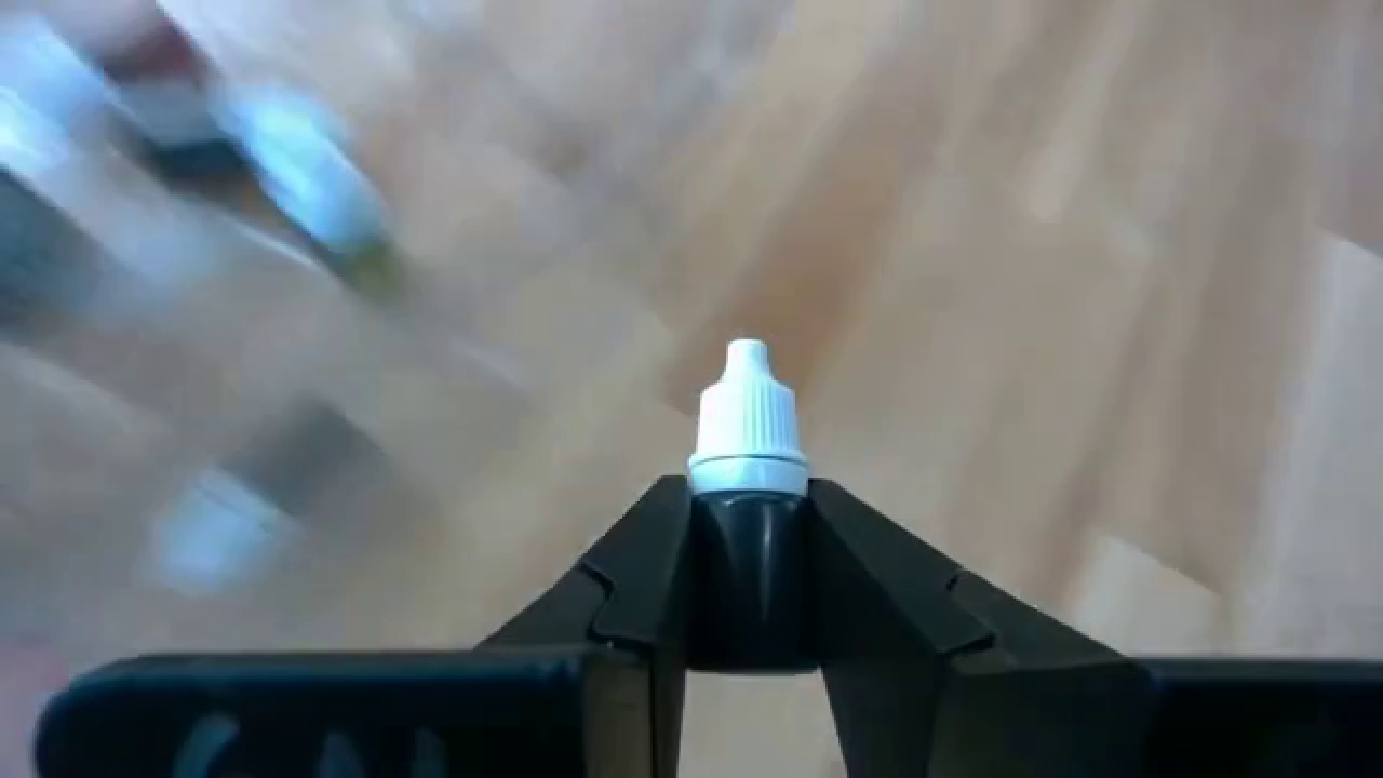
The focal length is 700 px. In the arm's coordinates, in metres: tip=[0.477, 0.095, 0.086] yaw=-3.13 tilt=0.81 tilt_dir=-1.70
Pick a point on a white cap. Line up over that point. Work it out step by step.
White cap: at (750, 411)
Going straight down, the gripper lands at: (761, 517)
Offset right in the image ~ -0.004 m
Offset up in the image ~ 0.012 m
Image right, in the arm's axes = (cos(yaw), sin(yaw)) = (cos(-3.13), sin(-3.13)) = (-1.000, -0.012)
Image up, in the arm's axes = (-sin(yaw), cos(yaw)) = (0.012, -1.000)
Move = offset right * image right + offset up * image up = -0.004 * (-1.000, -0.012) + 0.012 * (0.012, -1.000) = (0.004, -0.012) m
New position = tip + move = (0.477, 0.095) + (0.004, -0.012) = (0.481, 0.083) m
Length of the move = sqrt(0.004**2 + (-0.012)**2) = 0.013 m
Lined up before the move (within 0.02 m)? 0.013 < 0.02, so yes
